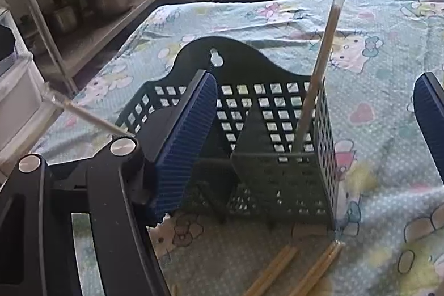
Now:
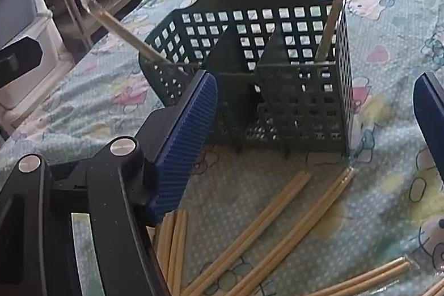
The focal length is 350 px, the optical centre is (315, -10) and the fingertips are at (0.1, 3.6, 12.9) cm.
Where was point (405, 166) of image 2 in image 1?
[393, 239]
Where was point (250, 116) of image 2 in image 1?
[232, 191]
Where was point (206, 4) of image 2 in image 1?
[179, 78]
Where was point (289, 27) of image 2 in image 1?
[266, 102]
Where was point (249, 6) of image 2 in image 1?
[223, 81]
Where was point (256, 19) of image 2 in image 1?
[230, 94]
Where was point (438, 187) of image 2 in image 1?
[426, 258]
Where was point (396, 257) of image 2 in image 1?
out of view
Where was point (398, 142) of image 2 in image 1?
[385, 213]
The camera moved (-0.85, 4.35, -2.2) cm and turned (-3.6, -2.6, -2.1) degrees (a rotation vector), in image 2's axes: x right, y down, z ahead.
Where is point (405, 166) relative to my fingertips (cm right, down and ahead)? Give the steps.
Match in image 1: (393, 239)
Lens distortion: too large to triangulate
Estimated depth ≈ 25.6 cm
Right of the camera ≈ 7.5 cm
Down from the camera ≈ 14.5 cm
Offset = (right, down, depth) - fingertips = (7.5, 14.5, 25.6) - (0.1, 3.6, 12.9) = (7.4, 10.9, 12.7) cm
Would closing now pinch that exact spot? no
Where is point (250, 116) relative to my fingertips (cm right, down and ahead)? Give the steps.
Match in image 1: (232, 191)
Lens distortion: too large to triangulate
Estimated depth ≈ 29.6 cm
Right of the camera ≈ -5.8 cm
Down from the camera ≈ 11.3 cm
Offset = (right, down, depth) - fingertips = (-5.8, 11.3, 29.6) - (0.1, 3.6, 12.9) = (-5.9, 7.7, 16.7) cm
Would closing now pinch that exact spot? no
